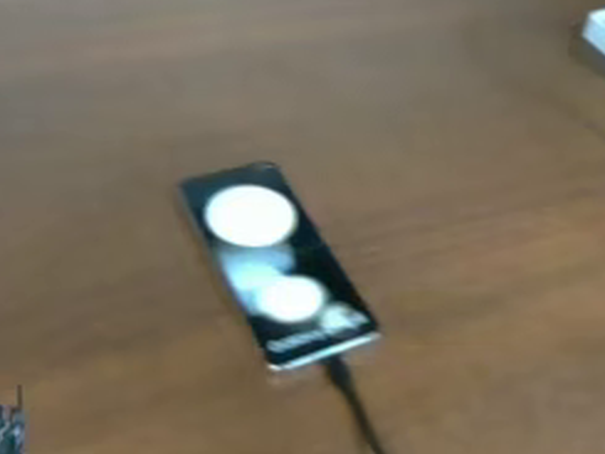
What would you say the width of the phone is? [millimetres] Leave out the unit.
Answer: 69
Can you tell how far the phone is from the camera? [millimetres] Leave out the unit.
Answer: 483
